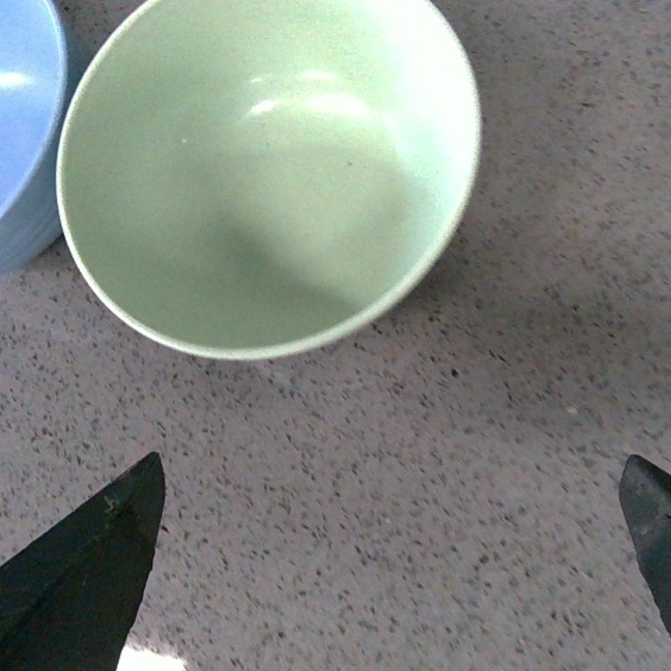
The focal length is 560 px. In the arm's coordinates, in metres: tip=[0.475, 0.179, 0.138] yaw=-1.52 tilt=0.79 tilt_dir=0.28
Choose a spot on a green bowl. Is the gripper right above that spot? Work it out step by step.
Green bowl: pixel (267, 164)
Spot straight below the gripper: (417, 473)
Offset right in the picture: about -0.057 m
Offset up in the picture: about 0.121 m
Picture right, in the arm's axes = (cos(yaw), sin(yaw)) = (cos(-1.52), sin(-1.52)) = (0.051, -0.999)
Picture up, in the arm's axes = (-sin(yaw), cos(yaw)) = (0.999, 0.051)
Move = offset right * picture right + offset up * picture up = -0.057 * (0.051, -0.999) + 0.121 * (0.999, 0.051) = (0.118, 0.063) m
New position = tip + move = (0.475, 0.179) + (0.118, 0.063) = (0.593, 0.242) m
Distance to move = sqrt(0.118^2 + 0.063^2) = 0.134 m
Lined up (within 0.02 m)? 0.134 >= 0.02, so no
